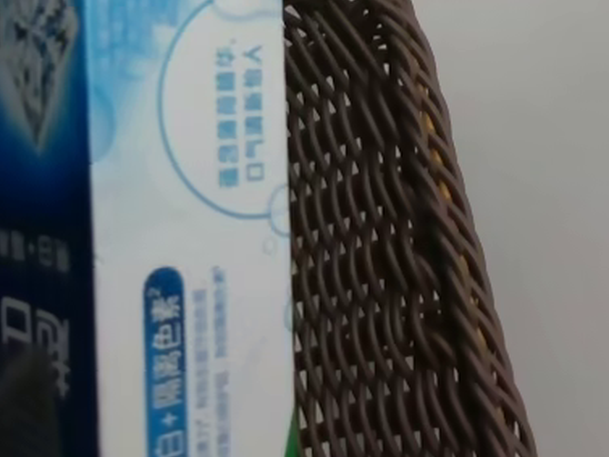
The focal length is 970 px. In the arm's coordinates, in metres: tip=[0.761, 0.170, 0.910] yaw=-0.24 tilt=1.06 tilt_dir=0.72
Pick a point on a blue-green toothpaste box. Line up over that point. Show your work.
Blue-green toothpaste box: at (146, 205)
Spot straight below the gripper: (90, 439)
Error right in the image ≈ -0.001 m
Error up in the image ≈ 0.036 m
Image right, in the arm's axes = (cos(yaw), sin(yaw)) = (cos(-0.24), sin(-0.24)) = (0.971, -0.238)
Image up, in the arm's axes = (-sin(yaw), cos(yaw)) = (0.238, 0.971)
Move = error right · image right + error up · image up = -0.001 · (0.971, -0.238) + 0.036 · (0.238, 0.971) = (0.008, 0.035) m
New position = tip + move = (0.761, 0.170) + (0.008, 0.035) = (0.769, 0.205) m
Length of the move = √(0.008² + 0.035²) = 0.036 m
Already lined up (within 0.02 m)? 0.036 ≥ 0.02, so no
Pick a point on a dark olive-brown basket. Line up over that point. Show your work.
Dark olive-brown basket: at (372, 234)
Spot straight below the gripper: (90, 439)
Error right in the image ≈ 0.103 m
Error up in the image ≈ 0.063 m
Image right, in the arm's axes = (cos(yaw), sin(yaw)) = (cos(-0.24), sin(-0.24)) = (0.971, -0.238)
Image up, in the arm's axes = (-sin(yaw), cos(yaw)) = (0.238, 0.971)
Move = error right · image right + error up · image up = 0.103 · (0.971, -0.238) + 0.063 · (0.238, 0.971) = (0.115, 0.037) m
New position = tip + move = (0.761, 0.170) + (0.115, 0.037) = (0.876, 0.207) m
Length of the move = √(0.115² + 0.037²) = 0.121 m
Already lined up (within 0.02 m)? 0.121 ≥ 0.02, so no
